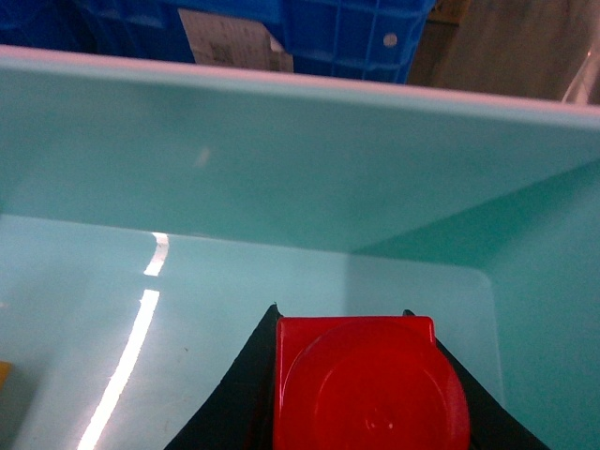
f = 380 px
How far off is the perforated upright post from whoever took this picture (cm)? No perforated upright post in this image
